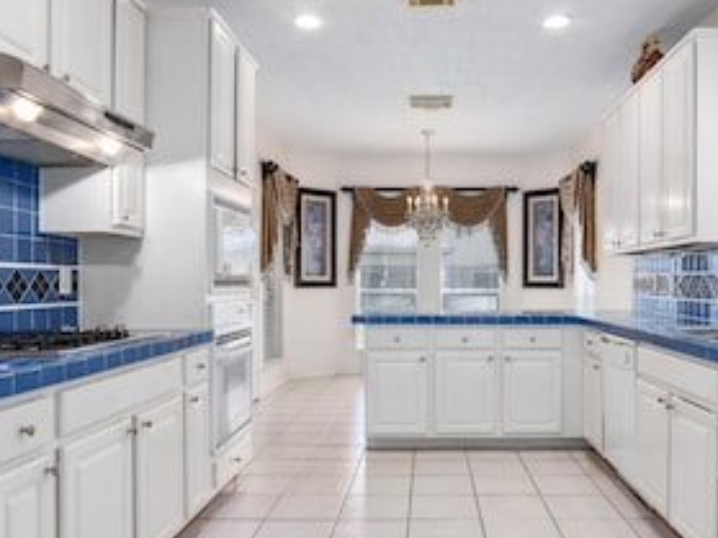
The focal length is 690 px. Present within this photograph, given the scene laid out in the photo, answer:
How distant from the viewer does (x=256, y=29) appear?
4.28 meters

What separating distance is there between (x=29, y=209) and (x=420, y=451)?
2.78 meters

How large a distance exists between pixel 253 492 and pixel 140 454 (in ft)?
4.43

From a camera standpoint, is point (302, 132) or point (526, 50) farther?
point (302, 132)

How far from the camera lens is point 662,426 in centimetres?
282

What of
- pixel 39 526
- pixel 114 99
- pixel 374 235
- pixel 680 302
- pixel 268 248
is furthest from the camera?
pixel 374 235

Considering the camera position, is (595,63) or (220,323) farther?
(595,63)

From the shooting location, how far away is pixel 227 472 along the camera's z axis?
3.42 m

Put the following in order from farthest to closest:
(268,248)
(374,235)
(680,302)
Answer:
1. (374,235)
2. (268,248)
3. (680,302)

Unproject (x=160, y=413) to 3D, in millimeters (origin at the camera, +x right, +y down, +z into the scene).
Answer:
(-731, 545, 2645)

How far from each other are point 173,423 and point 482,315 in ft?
7.79

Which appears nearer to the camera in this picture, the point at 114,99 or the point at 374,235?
the point at 114,99

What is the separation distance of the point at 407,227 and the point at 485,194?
984 mm

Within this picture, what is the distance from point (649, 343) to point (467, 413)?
5.63 feet

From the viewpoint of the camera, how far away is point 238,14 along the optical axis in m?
4.05

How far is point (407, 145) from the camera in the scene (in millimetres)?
7603

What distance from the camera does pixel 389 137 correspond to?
23.7ft

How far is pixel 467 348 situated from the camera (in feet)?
14.8

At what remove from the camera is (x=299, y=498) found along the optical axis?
3585mm

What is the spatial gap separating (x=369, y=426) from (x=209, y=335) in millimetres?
1821

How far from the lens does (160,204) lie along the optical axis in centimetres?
318

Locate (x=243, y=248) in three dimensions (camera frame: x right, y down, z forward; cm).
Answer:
(-60, -11, 376)

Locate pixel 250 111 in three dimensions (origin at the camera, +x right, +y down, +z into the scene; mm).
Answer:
(-574, -859, 3864)
